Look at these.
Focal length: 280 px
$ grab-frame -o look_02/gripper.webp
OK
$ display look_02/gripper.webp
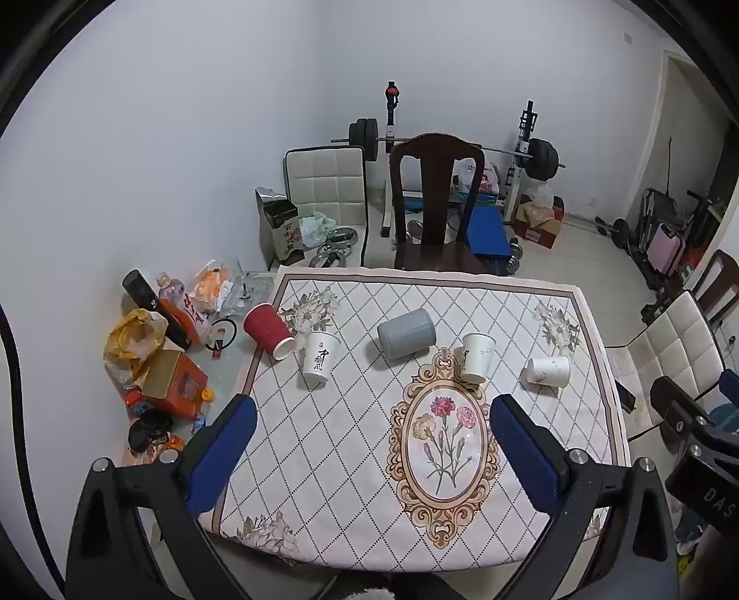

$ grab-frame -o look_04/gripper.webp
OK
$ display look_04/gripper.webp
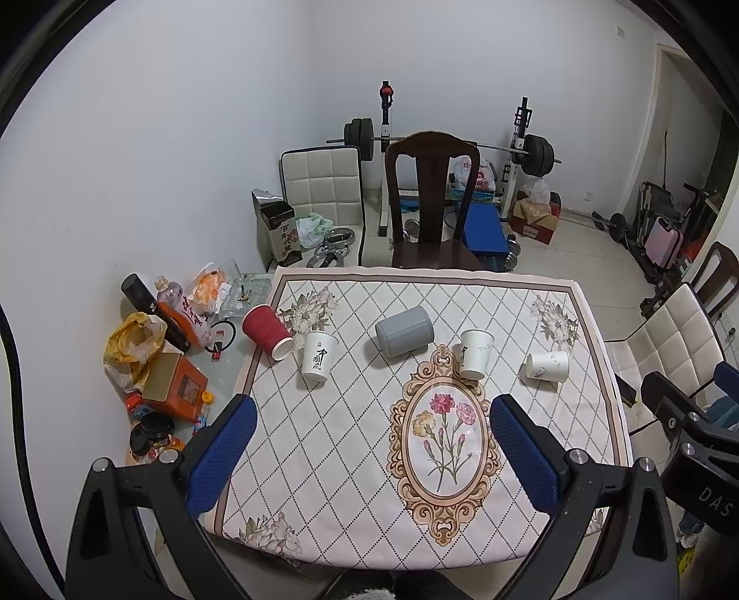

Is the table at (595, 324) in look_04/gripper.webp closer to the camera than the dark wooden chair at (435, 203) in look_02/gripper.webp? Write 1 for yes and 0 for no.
1

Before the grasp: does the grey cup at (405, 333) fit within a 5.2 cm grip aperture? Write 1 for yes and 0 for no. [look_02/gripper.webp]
0

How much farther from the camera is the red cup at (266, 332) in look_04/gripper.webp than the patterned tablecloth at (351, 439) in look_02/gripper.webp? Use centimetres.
7.9

